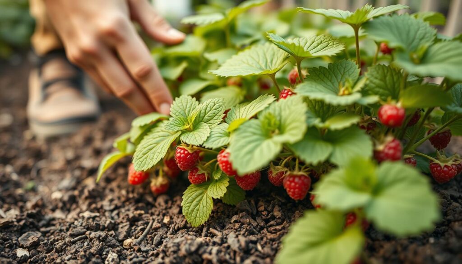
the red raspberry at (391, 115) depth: 16.0 in
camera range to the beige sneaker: 31.1 in
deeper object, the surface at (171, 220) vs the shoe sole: the shoe sole
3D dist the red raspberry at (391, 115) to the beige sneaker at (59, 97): 21.5 in
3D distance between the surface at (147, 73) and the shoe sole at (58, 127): 10.0 in
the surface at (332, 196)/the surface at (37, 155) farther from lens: the surface at (37, 155)
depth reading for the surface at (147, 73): 22.4 in
